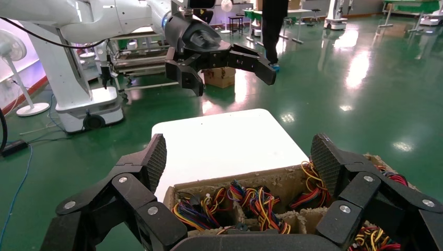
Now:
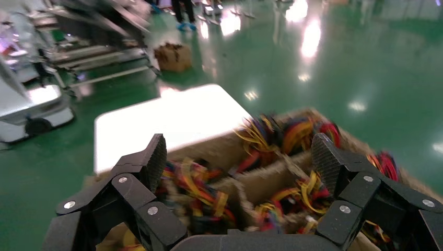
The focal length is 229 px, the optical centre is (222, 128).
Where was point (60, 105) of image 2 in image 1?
[115, 106]
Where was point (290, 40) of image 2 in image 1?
[335, 69]
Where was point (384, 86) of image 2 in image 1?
[436, 129]
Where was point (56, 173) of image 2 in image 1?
[104, 166]
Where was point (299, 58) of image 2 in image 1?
[343, 88]
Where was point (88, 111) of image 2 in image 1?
[135, 113]
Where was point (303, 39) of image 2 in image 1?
[350, 69]
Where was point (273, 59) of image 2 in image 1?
[316, 87]
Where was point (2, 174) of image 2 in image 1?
[60, 159]
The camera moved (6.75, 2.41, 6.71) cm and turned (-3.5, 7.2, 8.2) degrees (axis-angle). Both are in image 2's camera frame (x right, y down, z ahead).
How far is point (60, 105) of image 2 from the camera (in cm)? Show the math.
Same point in image 1: (115, 106)
Lens distortion: small
Without the rotation = (115, 106) rotated by (3.5, -7.2, -8.2) degrees = (74, 109)
Disparity in x = 74 - 60 = 14 px
Pixels from centre = 74 - 222 = -148 px
Depth = (focal length * move right - pixels from centre * move ahead) / disparity = (229 * 6.75 - (-148) * 6.71) / 14 = (1545.75 - (-993.08)) / 14 = 2538.83 / 14 = 181.3 cm
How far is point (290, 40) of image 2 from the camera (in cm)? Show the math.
Same point in image 1: (335, 69)
Lens distortion: small
Without the rotation = (335, 69) rotated by (3.5, -7.2, -8.2) degrees = (293, 44)
Disparity in y = 44 - 40 = 4 px, too small to triangulate
Depth ~ 268.5 cm
